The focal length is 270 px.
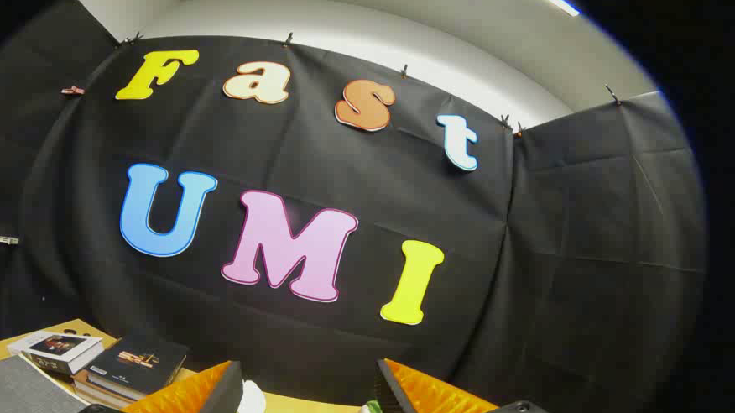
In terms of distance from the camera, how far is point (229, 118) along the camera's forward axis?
82.5cm

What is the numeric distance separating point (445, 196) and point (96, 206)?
127.8cm

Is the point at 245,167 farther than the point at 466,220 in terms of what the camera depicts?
No

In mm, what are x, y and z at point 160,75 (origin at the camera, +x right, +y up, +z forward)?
(-771, 674, 764)

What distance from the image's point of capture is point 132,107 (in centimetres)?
70.4

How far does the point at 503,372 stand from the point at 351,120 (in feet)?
4.010

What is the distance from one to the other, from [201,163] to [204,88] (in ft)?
1.211

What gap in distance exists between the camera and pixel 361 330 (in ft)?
2.678

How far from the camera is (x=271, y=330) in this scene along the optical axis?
720 mm

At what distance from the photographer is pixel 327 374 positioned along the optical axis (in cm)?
74.3

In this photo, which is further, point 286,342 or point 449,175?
point 449,175

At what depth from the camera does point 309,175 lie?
2.858 feet

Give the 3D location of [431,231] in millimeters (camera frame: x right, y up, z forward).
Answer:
(235, -96, 981)

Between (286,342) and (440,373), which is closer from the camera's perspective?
(286,342)

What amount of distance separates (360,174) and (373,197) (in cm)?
10.1

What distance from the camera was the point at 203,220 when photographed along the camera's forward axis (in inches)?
28.67

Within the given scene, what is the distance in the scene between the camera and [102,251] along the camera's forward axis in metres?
0.578

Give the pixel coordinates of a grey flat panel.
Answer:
[13,400]
